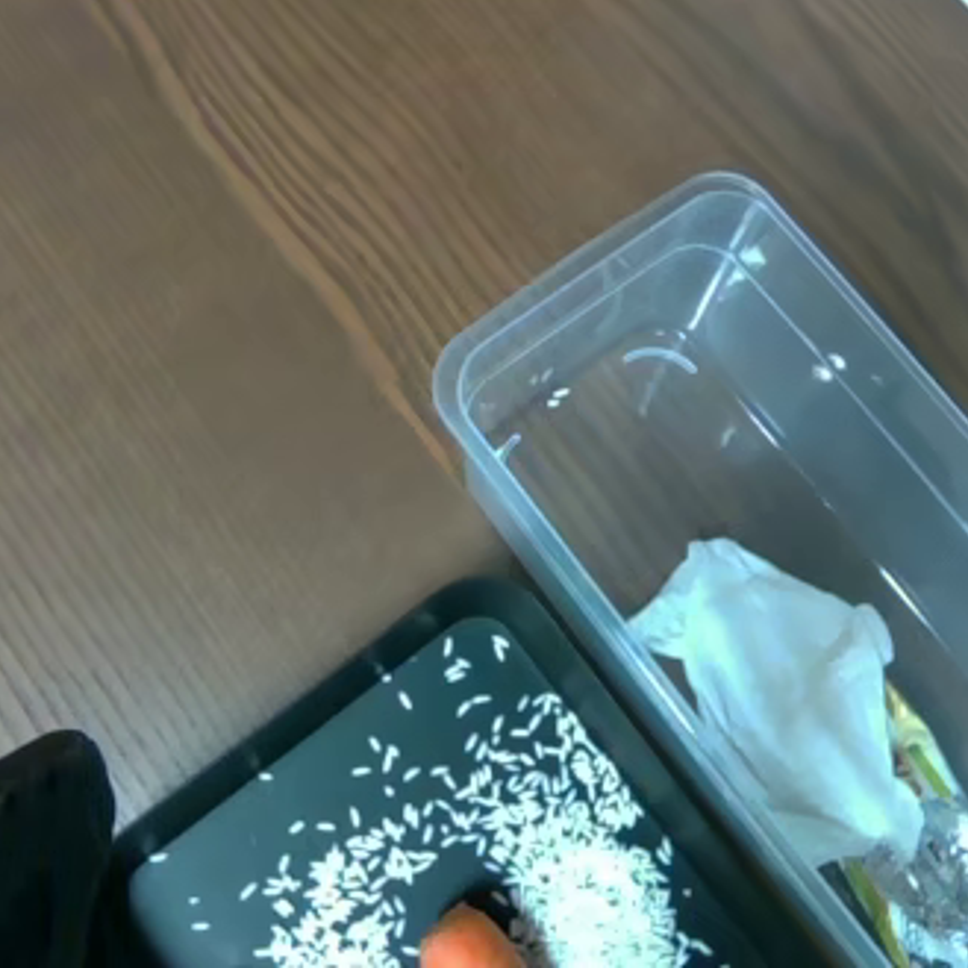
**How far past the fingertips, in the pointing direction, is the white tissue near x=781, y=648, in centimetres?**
Estimated 21.6 cm.

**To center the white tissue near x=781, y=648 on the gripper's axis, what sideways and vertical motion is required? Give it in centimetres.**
Shift 8.3 cm to the right and 15.6 cm down.

